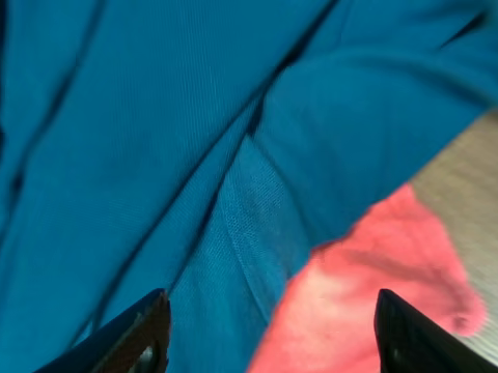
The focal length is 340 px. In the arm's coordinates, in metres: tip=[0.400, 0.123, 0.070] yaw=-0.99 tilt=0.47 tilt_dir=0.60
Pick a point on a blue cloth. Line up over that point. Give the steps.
Blue cloth: at (182, 134)
Going straight down, the gripper lands at: (273, 264)
Error right in the picture ~ -0.037 m
Error up in the picture ~ 0.054 m
Picture right, in the arm's axes = (cos(yaw), sin(yaw)) = (cos(-0.99), sin(-0.99)) = (0.549, -0.836)
Picture up, in the arm's axes = (-sin(yaw), cos(yaw)) = (0.836, 0.549)
Move = error right * picture right + error up * picture up = -0.037 * (0.549, -0.836) + 0.054 * (0.836, 0.549) = (0.025, 0.061) m
Target = tip + move = (0.400, 0.123) + (0.025, 0.061) = (0.425, 0.184) m
Length of the move = sqrt(0.025**2 + 0.061**2) = 0.066 m
Lined up before the move (within 0.02 m)? 0.066 >= 0.02, so no
